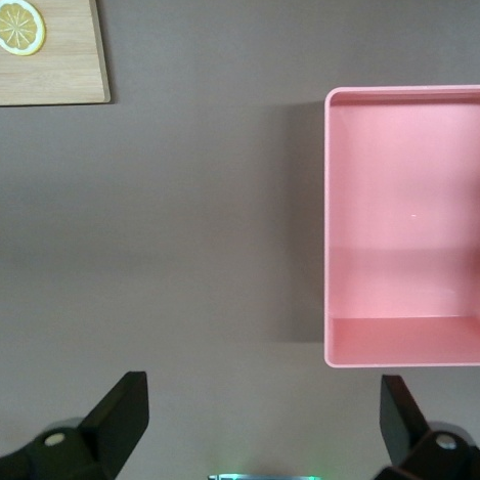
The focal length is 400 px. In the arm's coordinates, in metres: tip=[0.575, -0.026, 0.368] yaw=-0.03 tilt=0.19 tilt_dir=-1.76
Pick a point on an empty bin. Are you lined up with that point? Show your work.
Empty bin: at (413, 216)
Where the gripper would land: (290, 199)
Gap right in the picture ≈ 0.162 m
Gap up in the picture ≈ -0.025 m
Picture right, in the arm's axes = (cos(yaw), sin(yaw)) = (cos(-0.03), sin(-0.03)) = (1.000, -0.030)
Picture up, in the arm's axes = (-sin(yaw), cos(yaw)) = (0.030, 1.000)
Move = gap right · picture right + gap up · picture up = 0.162 · (1.000, -0.030) + (-0.025) · (0.030, 1.000) = (0.161, -0.030) m
Goal = tip + move = (0.575, -0.026) + (0.161, -0.030) = (0.736, -0.056) m
Distance to move = √(0.161² + (-0.030)²) = 0.164 m
Lined up (within 0.02 m)? 0.164 ≥ 0.02, so no
